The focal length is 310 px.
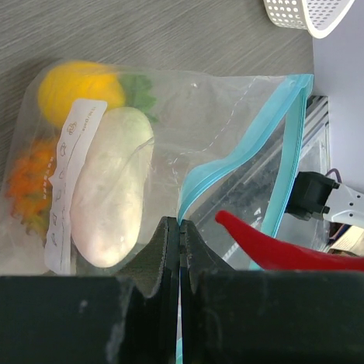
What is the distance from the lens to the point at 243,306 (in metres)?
0.032

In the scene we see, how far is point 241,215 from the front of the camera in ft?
2.030

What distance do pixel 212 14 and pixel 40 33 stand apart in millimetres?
251

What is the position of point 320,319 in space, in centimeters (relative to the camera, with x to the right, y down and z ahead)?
(1.4, 1.4, 3.1)

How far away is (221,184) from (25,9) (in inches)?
15.20

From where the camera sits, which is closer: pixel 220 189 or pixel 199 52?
pixel 199 52

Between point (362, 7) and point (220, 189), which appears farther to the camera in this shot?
point (362, 7)

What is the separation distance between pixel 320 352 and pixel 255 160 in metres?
0.598

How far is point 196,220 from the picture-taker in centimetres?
53.2

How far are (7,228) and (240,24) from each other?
44.1 cm

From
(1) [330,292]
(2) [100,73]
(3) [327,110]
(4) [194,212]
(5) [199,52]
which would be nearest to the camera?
(1) [330,292]

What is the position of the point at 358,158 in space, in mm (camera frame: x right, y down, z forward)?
(481, -65, 817)

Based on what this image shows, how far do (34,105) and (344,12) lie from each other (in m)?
0.543

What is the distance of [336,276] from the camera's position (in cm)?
3.4

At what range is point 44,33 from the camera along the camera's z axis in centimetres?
29.9

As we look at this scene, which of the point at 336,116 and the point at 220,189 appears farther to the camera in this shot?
the point at 336,116

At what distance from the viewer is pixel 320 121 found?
77.4cm

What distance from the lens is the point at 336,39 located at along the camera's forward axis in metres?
0.666

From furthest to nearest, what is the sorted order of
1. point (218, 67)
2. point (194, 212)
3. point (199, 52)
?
point (194, 212)
point (218, 67)
point (199, 52)

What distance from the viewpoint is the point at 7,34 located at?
0.278m

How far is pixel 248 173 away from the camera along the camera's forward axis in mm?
601

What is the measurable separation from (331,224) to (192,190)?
1.015 m

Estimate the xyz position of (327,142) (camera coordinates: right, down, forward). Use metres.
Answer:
(0.406, -0.110, 0.841)
